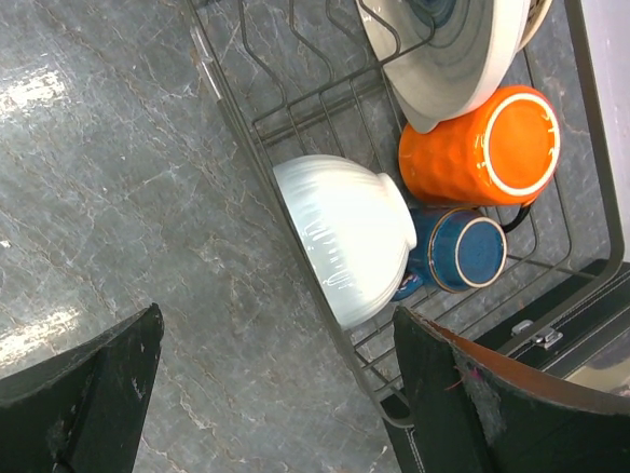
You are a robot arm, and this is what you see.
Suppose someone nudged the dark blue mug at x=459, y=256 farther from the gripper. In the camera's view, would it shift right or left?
Right.
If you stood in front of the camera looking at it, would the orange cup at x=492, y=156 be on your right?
No.
